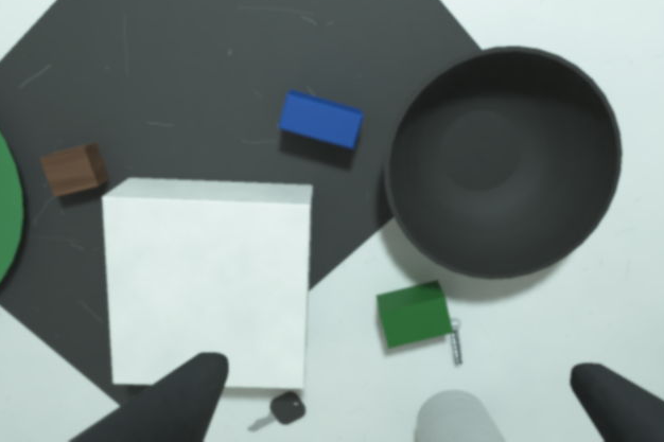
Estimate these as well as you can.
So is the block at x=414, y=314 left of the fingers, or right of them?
right
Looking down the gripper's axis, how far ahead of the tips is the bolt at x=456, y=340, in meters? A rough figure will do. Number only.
0.29
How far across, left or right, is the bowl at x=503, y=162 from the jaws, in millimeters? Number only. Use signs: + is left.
-93
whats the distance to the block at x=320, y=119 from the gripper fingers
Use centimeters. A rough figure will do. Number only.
26
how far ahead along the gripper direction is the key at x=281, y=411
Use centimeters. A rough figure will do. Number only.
30
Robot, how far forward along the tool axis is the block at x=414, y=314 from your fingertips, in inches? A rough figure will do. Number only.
11
